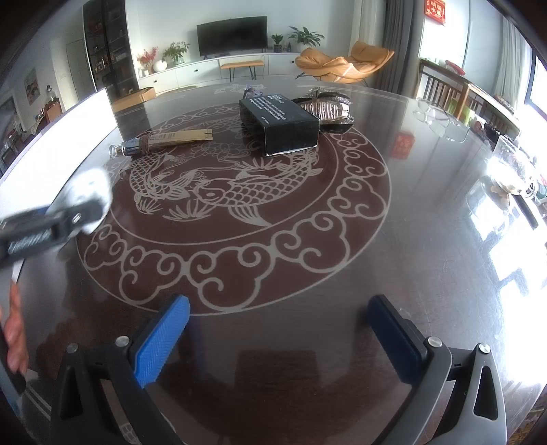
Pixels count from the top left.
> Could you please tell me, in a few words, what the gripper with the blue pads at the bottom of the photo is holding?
Nothing, it's empty
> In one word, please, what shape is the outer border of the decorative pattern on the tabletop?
Circular
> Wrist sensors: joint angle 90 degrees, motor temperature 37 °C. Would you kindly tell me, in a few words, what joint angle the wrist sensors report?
90 degrees
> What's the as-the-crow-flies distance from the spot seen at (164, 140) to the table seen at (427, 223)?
roughly 31.1 cm
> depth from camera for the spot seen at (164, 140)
roughly 22.2 cm
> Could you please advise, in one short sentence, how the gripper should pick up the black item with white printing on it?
Close the fingers gently on its opposite sides so that it isn't crushed, then lift it straight up.
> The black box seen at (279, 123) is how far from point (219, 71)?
roughly 287.7 cm
